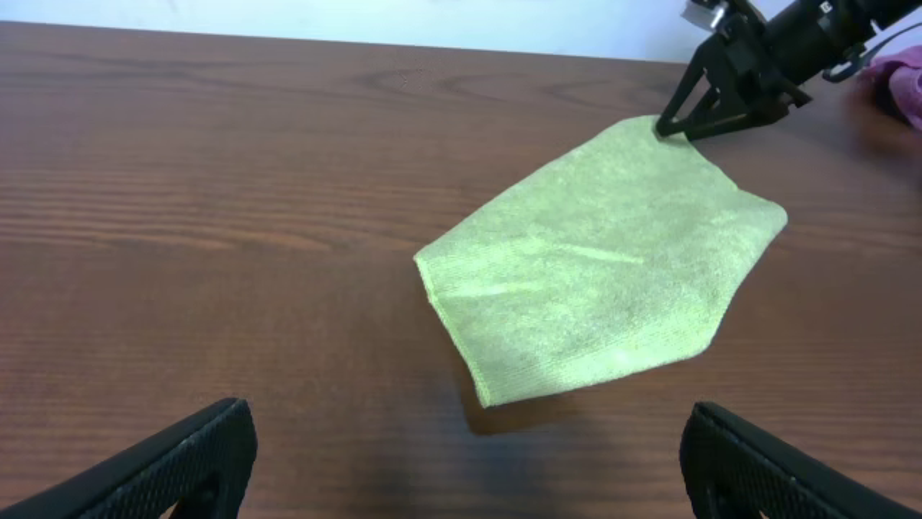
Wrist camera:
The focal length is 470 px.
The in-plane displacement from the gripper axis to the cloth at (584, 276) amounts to 8.0 cm right and 7.4 cm down.
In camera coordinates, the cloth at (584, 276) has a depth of 31.2 cm.
